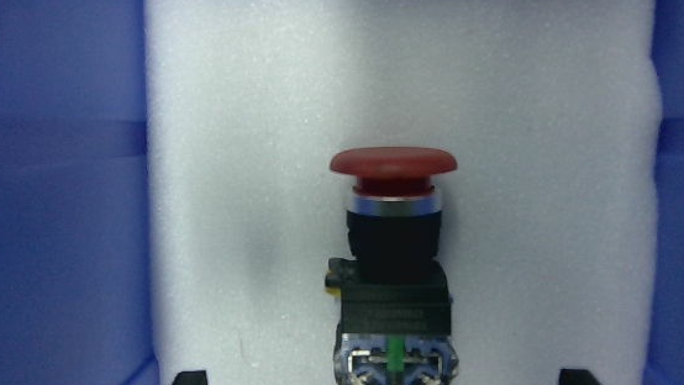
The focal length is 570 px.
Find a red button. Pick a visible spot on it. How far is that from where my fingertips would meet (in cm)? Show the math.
Where the fingertips would meet: pixel (388, 381), depth: about 16.0 cm
Red button: pixel (385, 170), depth: about 16.7 cm
Forward = object depth - fingertip depth = 16.7 - 16.0 = 0.7 cm
Right of the fingertips: about 0.0 cm
Down from the fingertips: about -5.9 cm
Distance = sqrt(forward^2 + right^2 + down^2) = sqrt(0.7^2 + 0.0^2 + (-5.9)^2) = 5.9 cm
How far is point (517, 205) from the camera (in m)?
0.203
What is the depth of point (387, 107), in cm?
20.0
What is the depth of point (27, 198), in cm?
14.5
